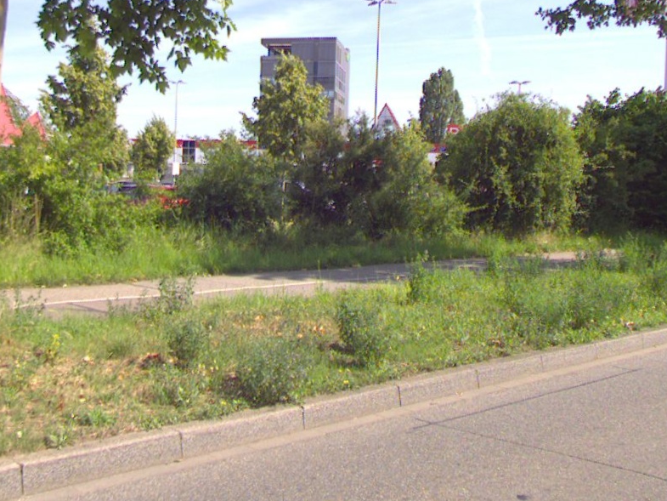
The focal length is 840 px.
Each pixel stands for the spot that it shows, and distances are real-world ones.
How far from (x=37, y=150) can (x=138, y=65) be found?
757cm

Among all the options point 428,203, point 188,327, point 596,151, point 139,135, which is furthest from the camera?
point 139,135

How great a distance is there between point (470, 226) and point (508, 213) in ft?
3.54

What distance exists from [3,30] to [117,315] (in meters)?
3.49

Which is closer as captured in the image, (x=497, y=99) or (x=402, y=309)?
(x=402, y=309)

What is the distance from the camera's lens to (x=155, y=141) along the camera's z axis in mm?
50827

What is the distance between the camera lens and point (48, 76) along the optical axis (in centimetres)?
2354

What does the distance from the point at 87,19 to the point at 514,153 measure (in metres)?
16.4

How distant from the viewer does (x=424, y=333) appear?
26.4 feet

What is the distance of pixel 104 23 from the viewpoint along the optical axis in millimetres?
8261

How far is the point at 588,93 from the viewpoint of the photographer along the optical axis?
3241 centimetres

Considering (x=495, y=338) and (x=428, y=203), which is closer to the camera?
(x=495, y=338)

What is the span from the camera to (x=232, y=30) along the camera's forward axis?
7897 mm

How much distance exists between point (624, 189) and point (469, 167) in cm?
693

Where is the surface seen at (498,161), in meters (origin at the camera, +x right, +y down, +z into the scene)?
(4.43, -2.35, 23.45)

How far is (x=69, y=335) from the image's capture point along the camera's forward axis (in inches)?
282

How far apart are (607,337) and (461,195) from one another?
13.1 metres

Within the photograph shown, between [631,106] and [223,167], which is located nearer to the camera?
[223,167]

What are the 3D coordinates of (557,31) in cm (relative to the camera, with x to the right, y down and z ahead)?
(439, -415, 1697)

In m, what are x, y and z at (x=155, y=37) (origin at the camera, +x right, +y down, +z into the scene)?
(-1.83, -2.11, 8.46)

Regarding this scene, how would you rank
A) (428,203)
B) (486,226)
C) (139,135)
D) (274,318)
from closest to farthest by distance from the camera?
1. (274,318)
2. (428,203)
3. (486,226)
4. (139,135)

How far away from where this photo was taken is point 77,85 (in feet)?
73.0

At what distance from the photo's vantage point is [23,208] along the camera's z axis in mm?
14368
